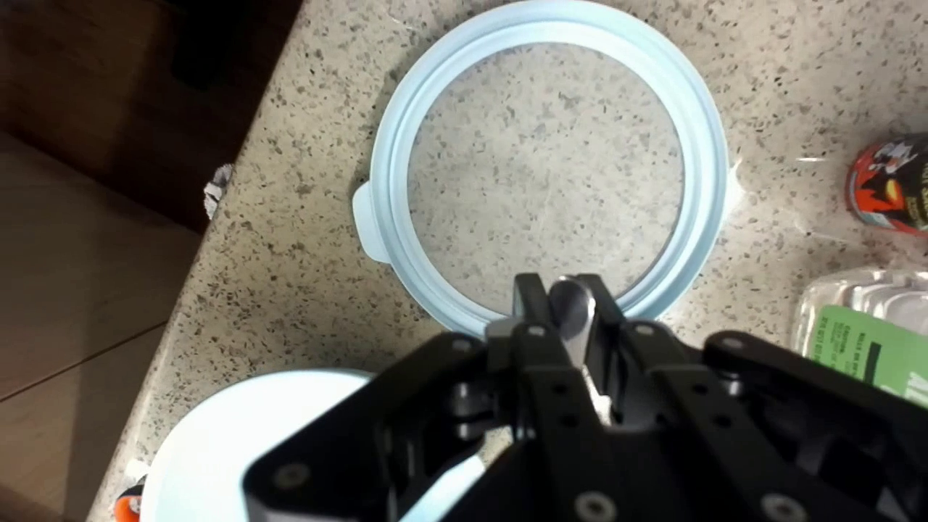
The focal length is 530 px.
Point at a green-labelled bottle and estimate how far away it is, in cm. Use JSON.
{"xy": [870, 347], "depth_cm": 24.4}
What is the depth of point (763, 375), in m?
0.113
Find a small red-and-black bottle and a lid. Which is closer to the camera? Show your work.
Small red-and-black bottle: pixel (890, 185), depth ≈ 24.8 cm
Lid: pixel (543, 167), depth ≈ 29.5 cm
Comparison: 24.8 < 29.5
Closer to the camera: small red-and-black bottle
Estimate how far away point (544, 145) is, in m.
0.293
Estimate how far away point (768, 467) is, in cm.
7.7
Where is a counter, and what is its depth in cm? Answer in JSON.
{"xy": [289, 305], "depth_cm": 32.3}
